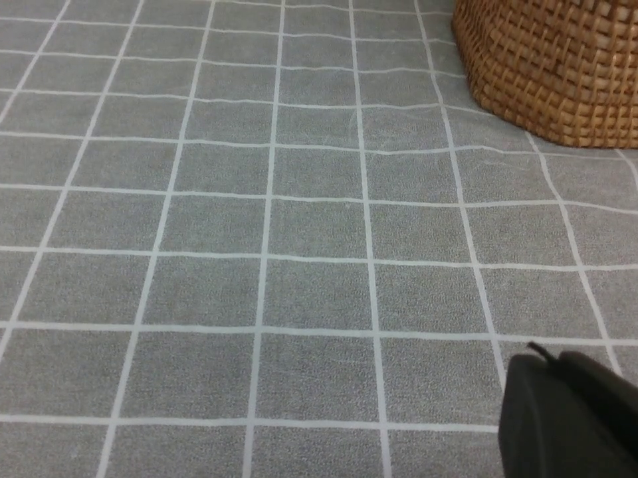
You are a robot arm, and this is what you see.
> distance from camera to the basket near column 603, row 72?
~30.5 centimeters
> Ranking the spot at pixel column 74, row 248 and the spot at pixel column 157, row 25 by distance from the camera, which comes out farther?
the spot at pixel column 157, row 25
> camera distance: the spot at pixel column 338, row 421 less than the spot at pixel column 5, row 131? (Y/N)
Y
> What's the camera depth reading for the spot at pixel column 174, row 129?
~32.5 centimeters
> How far is the spot at pixel column 205, row 78 from me, looking through this camera?
~36.1 centimeters
